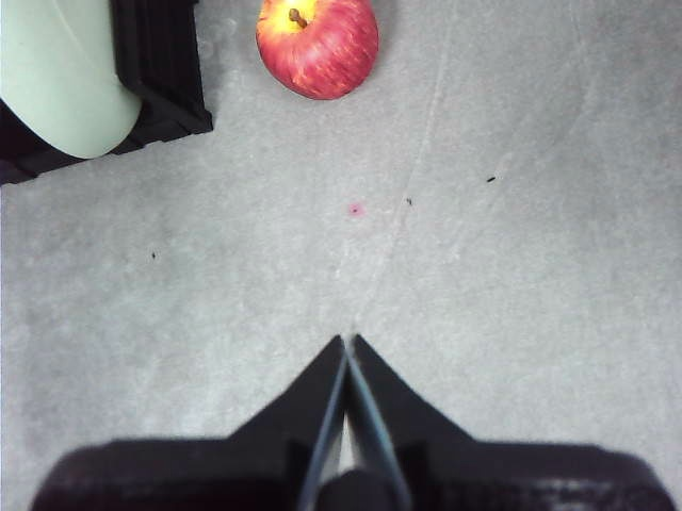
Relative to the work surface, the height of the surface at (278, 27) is 6.0 centimeters.
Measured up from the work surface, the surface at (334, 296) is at 0.0 centimeters.
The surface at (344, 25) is 6.0 centimeters above the work surface.
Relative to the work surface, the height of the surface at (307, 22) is 5.6 centimeters.
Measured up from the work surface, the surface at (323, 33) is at 6.2 centimeters.
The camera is 30.7 centimeters above the work surface.
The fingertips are 17.6 centimeters off the work surface.
